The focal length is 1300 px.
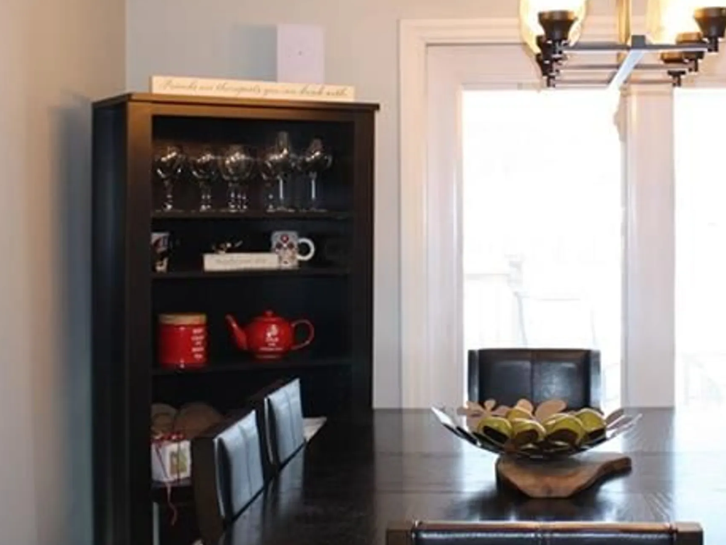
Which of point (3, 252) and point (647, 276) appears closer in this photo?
point (3, 252)

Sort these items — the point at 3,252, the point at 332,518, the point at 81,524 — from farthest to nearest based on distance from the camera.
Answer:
the point at 81,524, the point at 3,252, the point at 332,518

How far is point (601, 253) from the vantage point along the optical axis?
4165 mm

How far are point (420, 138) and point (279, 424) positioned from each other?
4.91ft

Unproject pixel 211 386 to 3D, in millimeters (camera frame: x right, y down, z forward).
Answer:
(-466, 351, 4015)

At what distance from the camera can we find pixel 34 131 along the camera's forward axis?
341cm

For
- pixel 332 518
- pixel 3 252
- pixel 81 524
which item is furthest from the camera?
pixel 81 524

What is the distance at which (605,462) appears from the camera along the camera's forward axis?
8.58ft

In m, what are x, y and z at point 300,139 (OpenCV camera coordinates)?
(-0.19, -0.41, 4.04)

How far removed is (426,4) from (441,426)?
1.48m

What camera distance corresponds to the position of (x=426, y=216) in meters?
4.17

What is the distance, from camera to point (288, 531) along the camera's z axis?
227 cm

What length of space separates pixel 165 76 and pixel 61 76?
1.24 feet

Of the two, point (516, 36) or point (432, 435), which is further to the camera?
point (516, 36)

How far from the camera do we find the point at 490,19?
410cm

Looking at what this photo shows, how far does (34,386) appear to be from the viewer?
3414 mm

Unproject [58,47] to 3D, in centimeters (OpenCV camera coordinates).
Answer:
(-83, -62, 361)

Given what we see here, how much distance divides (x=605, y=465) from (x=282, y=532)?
2.33 ft

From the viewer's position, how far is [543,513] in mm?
2347

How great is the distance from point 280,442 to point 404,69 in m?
1.61

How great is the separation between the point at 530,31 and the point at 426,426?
3.54 ft

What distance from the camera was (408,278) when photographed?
4.16 metres
